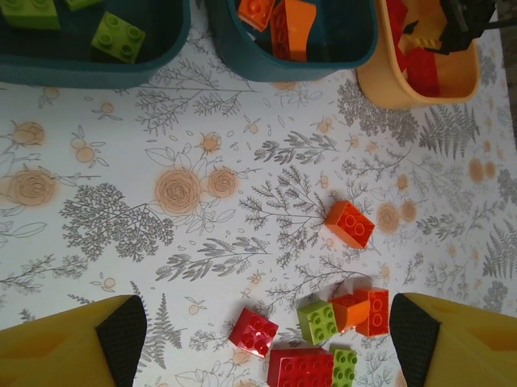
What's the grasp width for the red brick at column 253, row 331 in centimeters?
4 centimeters
